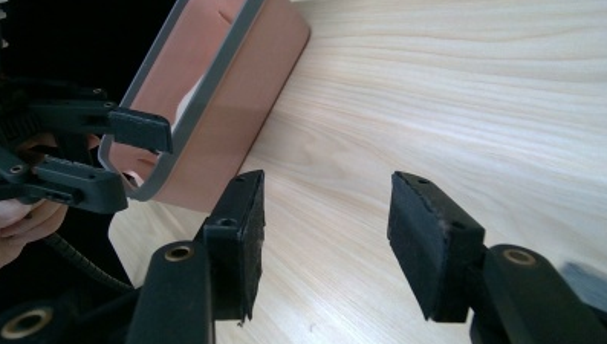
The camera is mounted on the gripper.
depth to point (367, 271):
23.2 centimeters
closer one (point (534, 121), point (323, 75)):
point (534, 121)
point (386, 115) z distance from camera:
27.0 centimeters
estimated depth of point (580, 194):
17.5 centimeters
